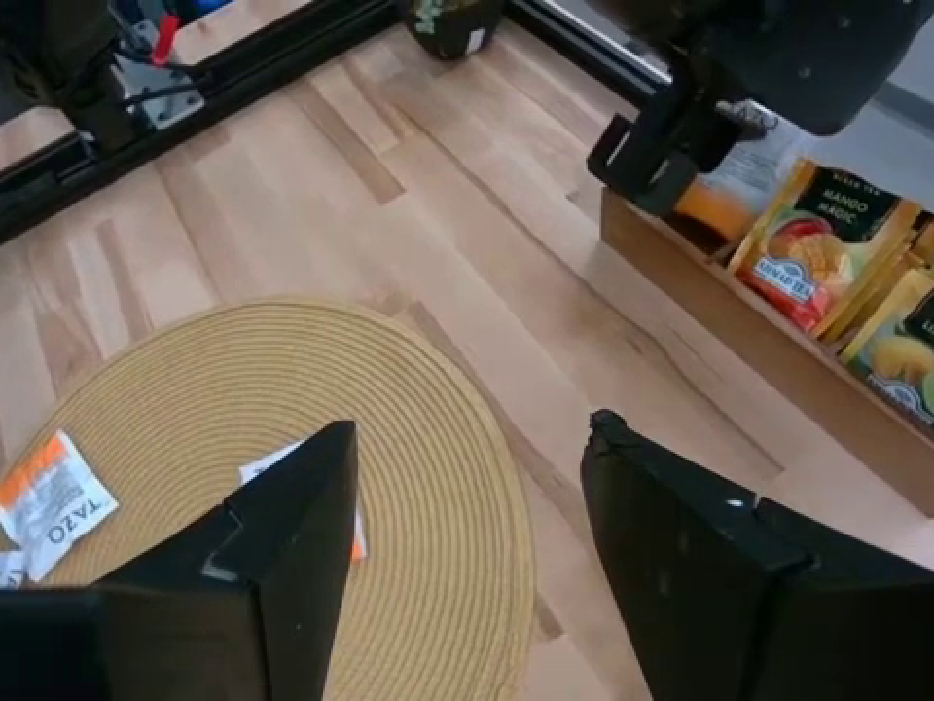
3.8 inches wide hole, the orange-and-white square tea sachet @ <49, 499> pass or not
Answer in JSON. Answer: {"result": true}
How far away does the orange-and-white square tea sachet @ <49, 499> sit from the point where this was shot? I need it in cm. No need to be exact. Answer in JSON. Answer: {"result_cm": 41}
